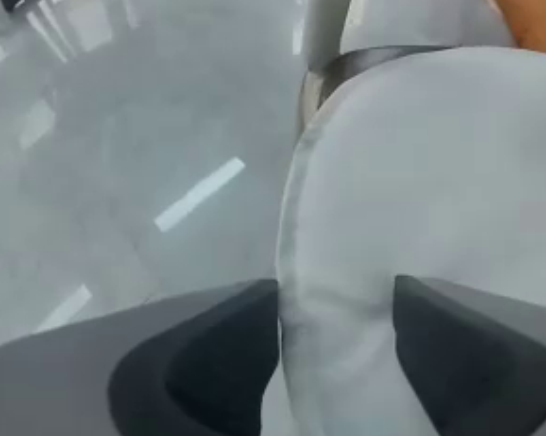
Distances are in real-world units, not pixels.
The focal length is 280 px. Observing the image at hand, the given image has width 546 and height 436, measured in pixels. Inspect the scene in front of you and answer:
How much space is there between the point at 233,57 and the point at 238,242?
1.638 feet

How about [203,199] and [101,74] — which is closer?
[203,199]

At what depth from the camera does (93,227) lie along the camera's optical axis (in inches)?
22.82

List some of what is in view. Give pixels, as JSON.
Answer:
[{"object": "cushion", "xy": [488, 210]}]

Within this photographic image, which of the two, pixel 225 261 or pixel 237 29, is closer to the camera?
pixel 225 261

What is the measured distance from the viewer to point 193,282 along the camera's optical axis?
55.2 centimetres

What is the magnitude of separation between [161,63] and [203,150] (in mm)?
314

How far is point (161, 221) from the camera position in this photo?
22.97 inches

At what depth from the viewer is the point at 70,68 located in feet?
2.30

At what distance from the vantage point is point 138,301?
542 millimetres

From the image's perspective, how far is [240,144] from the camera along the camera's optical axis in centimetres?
63.0

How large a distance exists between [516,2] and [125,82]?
3.542 feet

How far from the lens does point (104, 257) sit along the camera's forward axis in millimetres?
563

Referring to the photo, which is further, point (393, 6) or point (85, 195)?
point (393, 6)

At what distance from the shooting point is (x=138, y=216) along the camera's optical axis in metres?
0.59

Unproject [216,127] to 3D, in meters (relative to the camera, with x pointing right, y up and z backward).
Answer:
(-0.135, 0.203, -0.642)

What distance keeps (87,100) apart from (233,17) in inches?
19.36

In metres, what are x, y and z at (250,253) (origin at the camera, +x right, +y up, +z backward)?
(-0.043, -0.068, -0.565)
